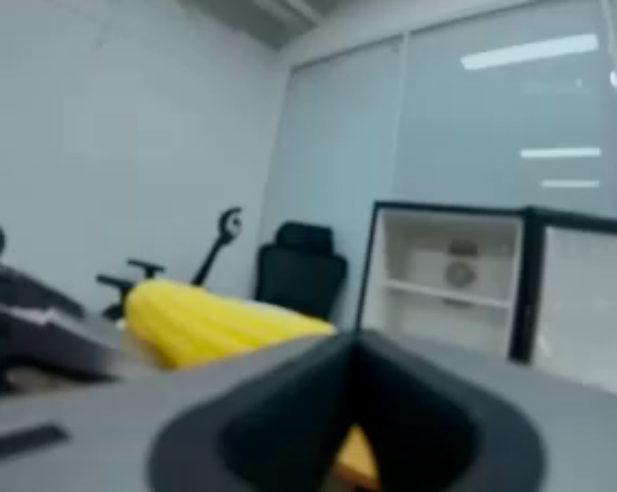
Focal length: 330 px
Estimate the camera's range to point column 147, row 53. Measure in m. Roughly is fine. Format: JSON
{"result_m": 1.9}
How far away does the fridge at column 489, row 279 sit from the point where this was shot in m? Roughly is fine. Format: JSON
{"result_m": 0.8}
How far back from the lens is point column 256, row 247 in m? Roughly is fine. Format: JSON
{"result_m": 2.4}
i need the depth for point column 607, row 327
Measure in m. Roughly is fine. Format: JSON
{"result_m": 0.5}
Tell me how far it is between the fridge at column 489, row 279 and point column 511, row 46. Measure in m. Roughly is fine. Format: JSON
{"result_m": 1.1}
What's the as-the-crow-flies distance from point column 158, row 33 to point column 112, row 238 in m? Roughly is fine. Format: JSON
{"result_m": 1.4}
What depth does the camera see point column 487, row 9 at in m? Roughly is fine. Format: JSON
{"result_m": 1.2}
